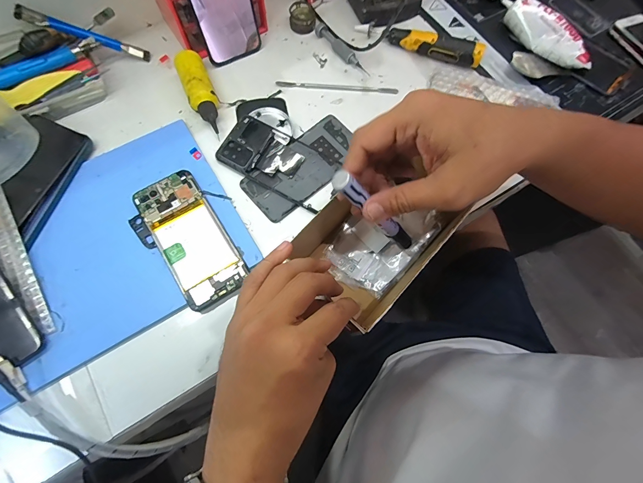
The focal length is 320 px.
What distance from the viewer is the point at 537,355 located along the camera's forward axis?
0.339 m

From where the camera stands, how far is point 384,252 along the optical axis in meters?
0.351

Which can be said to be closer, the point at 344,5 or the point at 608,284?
the point at 344,5

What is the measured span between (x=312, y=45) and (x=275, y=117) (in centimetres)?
14.7

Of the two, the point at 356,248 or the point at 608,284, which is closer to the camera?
the point at 356,248

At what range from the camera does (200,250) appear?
345 millimetres

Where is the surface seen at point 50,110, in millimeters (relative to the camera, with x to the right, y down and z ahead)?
(-341, -165, 400)

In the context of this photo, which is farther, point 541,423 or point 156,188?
point 156,188

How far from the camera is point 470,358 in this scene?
37.3 cm

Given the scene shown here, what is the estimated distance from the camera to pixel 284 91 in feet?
1.439

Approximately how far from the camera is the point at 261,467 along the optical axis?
0.625 ft

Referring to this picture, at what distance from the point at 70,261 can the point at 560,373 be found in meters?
0.502

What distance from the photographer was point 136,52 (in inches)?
17.36

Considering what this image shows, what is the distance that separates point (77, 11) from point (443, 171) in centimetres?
53.5

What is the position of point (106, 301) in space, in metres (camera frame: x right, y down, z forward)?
(-0.226, 0.063, 0.335)

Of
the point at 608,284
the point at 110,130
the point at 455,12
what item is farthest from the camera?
the point at 608,284

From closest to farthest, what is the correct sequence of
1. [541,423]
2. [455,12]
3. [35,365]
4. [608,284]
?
[541,423] < [35,365] < [455,12] < [608,284]

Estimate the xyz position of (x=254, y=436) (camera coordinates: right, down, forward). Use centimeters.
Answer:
(-4.0, 11.6, 18.9)

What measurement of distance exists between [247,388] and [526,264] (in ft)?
4.169

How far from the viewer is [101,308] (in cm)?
33.2

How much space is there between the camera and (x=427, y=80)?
45.3 centimetres

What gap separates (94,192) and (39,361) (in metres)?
0.186

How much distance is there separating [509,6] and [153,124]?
0.541 metres
